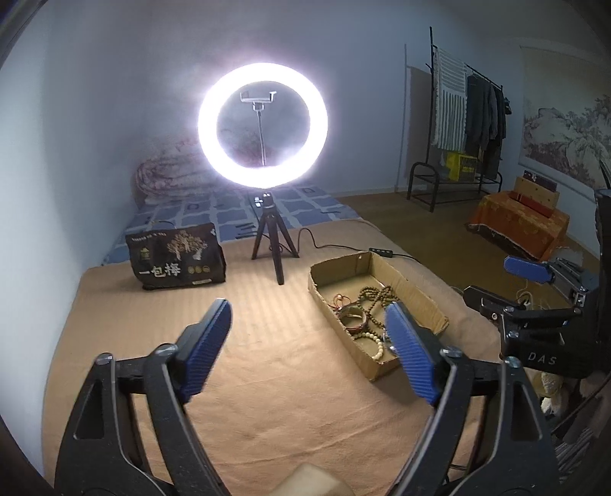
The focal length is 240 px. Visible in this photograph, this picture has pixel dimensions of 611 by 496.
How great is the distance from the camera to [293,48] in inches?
51.58

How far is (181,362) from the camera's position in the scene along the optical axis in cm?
6.8

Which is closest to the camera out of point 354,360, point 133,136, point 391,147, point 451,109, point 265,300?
point 354,360

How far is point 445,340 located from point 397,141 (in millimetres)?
2078

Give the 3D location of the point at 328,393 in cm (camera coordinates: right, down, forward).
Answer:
(3.4, 22.9, 29.9)

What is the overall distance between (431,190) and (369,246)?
2.069 m

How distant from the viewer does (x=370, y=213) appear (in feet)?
5.781

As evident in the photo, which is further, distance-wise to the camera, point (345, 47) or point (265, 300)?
point (345, 47)

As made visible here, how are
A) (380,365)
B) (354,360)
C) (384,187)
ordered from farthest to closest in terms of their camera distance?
(384,187) → (354,360) → (380,365)

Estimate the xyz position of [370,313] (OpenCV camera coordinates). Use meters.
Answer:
(0.128, 0.144, 0.441)

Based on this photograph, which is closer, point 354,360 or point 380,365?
point 380,365

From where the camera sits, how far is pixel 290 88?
389 millimetres

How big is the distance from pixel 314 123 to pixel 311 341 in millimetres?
413

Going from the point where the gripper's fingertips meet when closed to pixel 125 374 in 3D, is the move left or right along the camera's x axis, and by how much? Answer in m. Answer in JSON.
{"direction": "left", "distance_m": 0.068}

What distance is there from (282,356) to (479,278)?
1172mm

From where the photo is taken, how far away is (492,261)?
1134 mm

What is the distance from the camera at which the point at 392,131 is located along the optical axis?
1.920 meters

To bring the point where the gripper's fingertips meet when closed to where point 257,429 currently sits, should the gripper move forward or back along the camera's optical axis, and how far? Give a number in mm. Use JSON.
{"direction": "forward", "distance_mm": 112}

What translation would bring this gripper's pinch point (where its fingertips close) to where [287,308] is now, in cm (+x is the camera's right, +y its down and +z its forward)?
(-3.7, 10.2, 33.2)

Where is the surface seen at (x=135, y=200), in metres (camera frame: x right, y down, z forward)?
(-0.905, -0.214, 0.999)

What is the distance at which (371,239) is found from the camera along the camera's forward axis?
725 mm

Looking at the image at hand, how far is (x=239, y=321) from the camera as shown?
426mm

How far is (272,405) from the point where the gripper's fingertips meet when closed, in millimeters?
257

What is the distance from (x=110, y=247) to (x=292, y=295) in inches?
30.25

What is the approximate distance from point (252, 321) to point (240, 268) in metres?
0.185

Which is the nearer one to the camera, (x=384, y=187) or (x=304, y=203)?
(x=304, y=203)

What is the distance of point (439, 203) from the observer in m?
1.967
